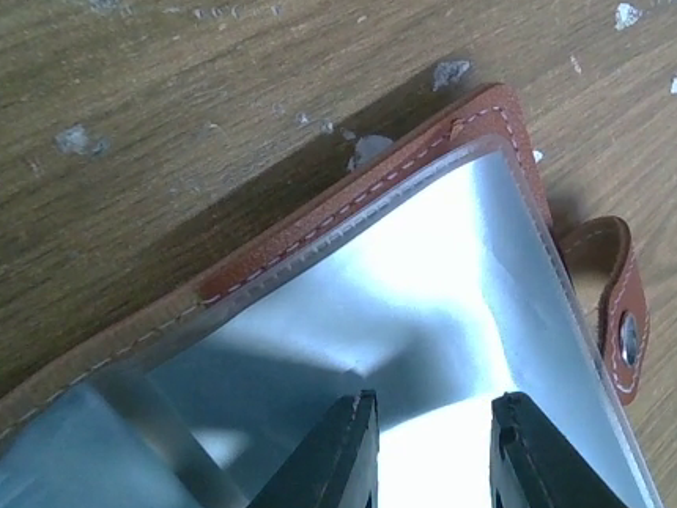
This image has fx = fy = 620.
Is the leather cover seen at (170, 323) positioned less than 2.1 cm from the arm's fingertips?

No.

